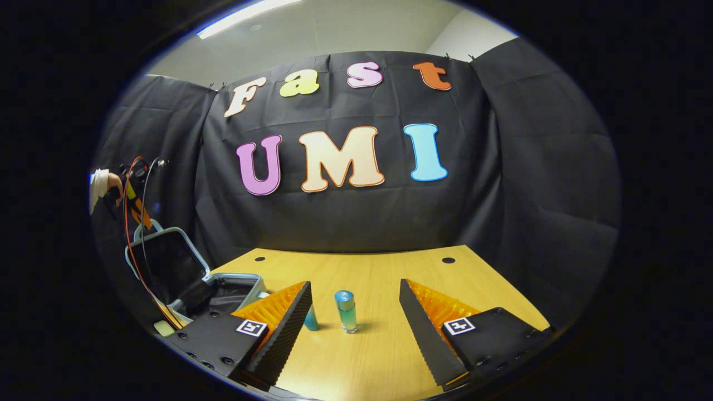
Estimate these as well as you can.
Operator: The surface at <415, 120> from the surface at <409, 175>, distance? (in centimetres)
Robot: Best guess: 33.7 cm.
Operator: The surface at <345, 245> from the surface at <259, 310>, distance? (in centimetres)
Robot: Best guess: 76.2 cm.
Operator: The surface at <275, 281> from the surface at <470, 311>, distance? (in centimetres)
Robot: Best guess: 67.5 cm.
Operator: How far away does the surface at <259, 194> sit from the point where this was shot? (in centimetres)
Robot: Approximately 82.0 cm.
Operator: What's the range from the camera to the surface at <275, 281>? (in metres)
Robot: Approximately 0.580 m.
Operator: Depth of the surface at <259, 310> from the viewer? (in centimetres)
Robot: Roughly 8.6 cm.
